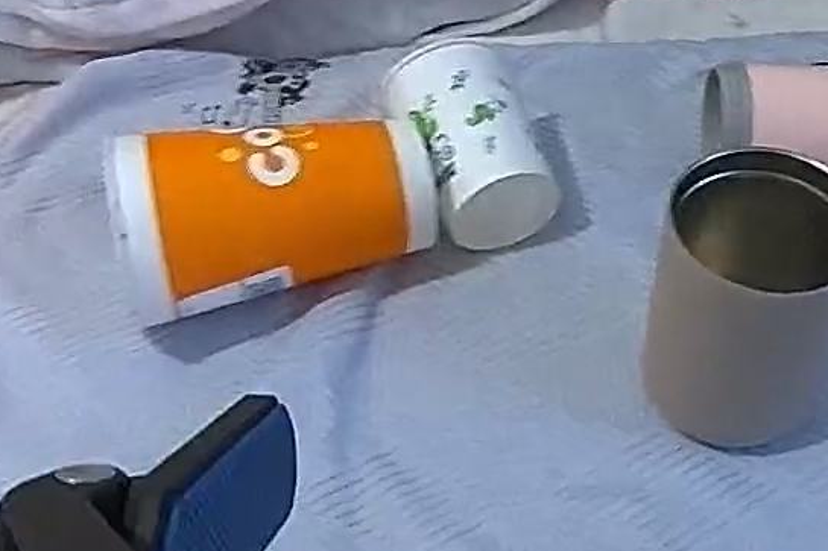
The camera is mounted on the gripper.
To stop the grey metal cup located at (763, 245) from being pushed sideways into the orange cup located at (224, 217), which side of the grey metal cup located at (763, 245) should a stopper go on, right or left, as the camera sees it?
A: left
B: right
A: left
If a flashlight at the grey metal cup located at (763, 245) were aimed straight at the orange cup located at (224, 217), which way across the photo would its beam point, left or right?
A: right
B: left
B: left
